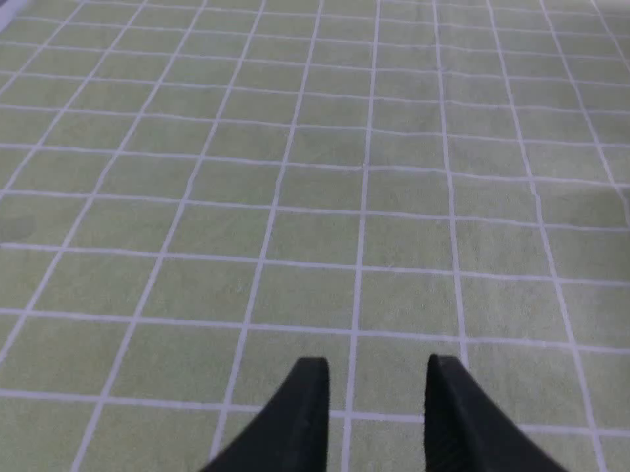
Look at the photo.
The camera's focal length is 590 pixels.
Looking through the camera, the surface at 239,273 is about 0.282 meters away.
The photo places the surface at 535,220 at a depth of 0.310 meters.
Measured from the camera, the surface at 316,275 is 0.282 meters away.
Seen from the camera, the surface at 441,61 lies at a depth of 0.433 meters.
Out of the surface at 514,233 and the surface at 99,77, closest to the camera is the surface at 514,233.
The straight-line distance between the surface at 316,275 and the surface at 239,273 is 0.036 meters.
